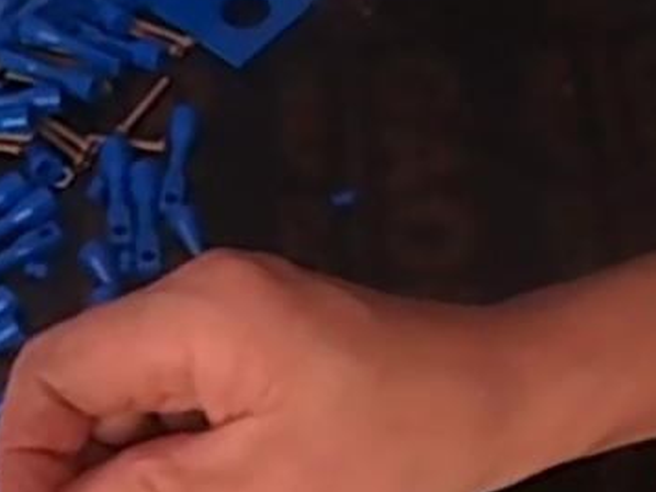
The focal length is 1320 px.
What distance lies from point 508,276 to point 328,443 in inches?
5.05

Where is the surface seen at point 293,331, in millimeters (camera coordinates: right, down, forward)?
(-7, 18, 281)

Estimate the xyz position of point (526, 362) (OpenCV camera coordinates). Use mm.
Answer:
(45, 26, 302)

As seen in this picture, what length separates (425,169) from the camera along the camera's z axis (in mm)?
412

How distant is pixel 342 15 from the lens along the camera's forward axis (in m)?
0.45

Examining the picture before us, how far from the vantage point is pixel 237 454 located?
0.28 metres

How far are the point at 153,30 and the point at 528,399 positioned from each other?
211mm

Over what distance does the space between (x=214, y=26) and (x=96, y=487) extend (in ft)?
0.67

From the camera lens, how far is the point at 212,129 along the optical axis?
1.384 feet

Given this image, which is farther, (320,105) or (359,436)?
(320,105)

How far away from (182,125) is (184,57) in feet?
0.11

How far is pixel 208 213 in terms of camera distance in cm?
40.4

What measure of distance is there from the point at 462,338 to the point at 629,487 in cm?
8.5

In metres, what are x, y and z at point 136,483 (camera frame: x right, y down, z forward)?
(-0.041, 0.050, 0.286)

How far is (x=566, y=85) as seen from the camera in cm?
42.6

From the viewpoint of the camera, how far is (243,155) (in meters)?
0.41

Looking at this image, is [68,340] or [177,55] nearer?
[68,340]

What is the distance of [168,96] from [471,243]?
0.11 meters

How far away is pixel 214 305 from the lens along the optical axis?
0.28 metres

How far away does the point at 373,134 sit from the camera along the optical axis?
421mm

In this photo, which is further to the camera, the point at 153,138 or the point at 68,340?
the point at 153,138
